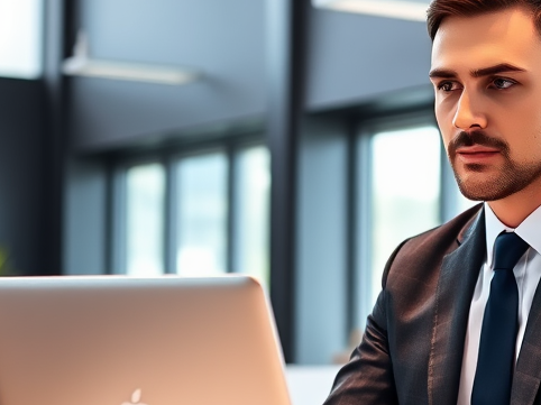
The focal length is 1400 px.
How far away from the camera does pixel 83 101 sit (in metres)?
10.9

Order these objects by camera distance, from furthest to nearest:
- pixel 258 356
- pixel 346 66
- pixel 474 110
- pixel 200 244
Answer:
pixel 200 244 → pixel 346 66 → pixel 474 110 → pixel 258 356

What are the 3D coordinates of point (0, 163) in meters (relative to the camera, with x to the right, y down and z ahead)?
(-2.12, -0.31, 11.22)

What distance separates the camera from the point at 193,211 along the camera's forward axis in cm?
1015

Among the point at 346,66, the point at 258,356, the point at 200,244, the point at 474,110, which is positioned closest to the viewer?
the point at 258,356

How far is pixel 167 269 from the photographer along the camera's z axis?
1053cm

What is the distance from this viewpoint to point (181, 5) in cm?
957

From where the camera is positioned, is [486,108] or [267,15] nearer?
[486,108]

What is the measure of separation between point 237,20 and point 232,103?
1.74ft

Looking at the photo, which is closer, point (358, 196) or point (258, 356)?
point (258, 356)

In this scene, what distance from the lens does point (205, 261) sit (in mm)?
9974

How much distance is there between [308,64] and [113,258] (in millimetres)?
3395

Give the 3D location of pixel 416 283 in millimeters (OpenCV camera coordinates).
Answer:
(198, 109, 1885)

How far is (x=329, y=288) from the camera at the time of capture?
8413 mm

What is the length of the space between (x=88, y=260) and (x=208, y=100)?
2428 mm

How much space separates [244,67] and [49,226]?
306 cm

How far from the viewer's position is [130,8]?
1029 cm

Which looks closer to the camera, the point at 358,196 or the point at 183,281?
the point at 183,281

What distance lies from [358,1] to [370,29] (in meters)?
1.49

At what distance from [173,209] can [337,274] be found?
221cm

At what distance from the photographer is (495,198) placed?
1.70 meters

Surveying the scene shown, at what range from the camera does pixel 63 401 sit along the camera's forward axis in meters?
1.31

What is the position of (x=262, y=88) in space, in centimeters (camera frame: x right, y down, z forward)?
(-5, -71, 870)
